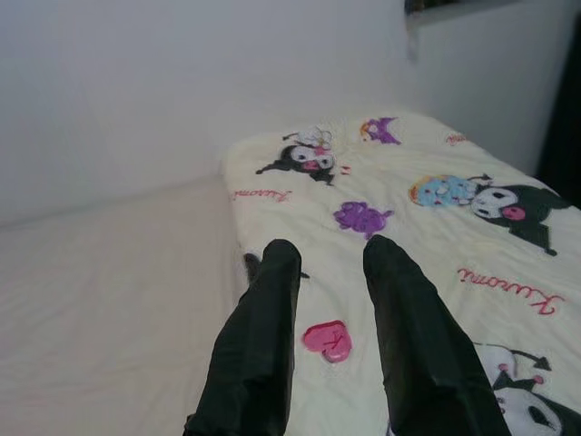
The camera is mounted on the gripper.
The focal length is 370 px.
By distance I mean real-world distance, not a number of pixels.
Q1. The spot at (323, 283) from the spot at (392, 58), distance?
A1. 717 millimeters

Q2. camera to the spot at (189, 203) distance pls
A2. 986 millimeters

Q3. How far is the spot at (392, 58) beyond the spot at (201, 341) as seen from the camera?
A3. 391 millimeters

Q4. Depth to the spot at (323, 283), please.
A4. 622 millimeters

